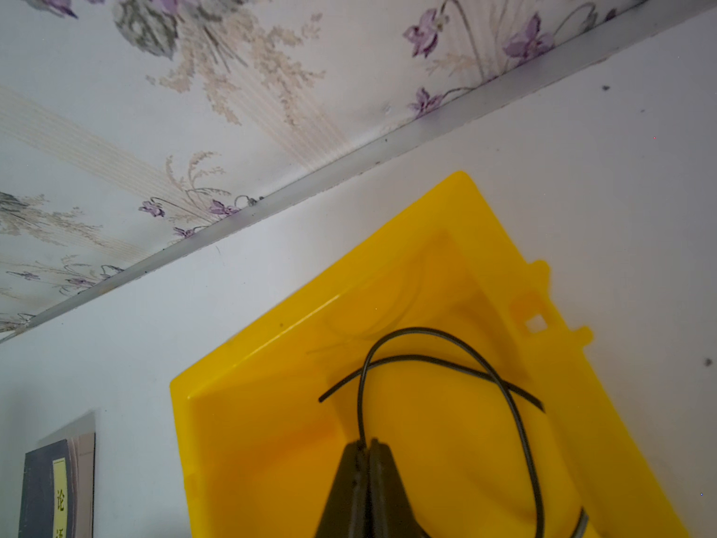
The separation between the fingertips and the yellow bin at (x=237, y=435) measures 4.8 cm.
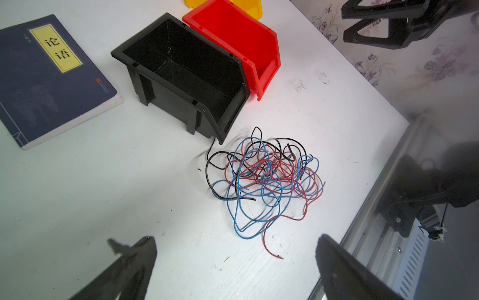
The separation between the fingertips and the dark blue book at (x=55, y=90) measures 32.6 cm.
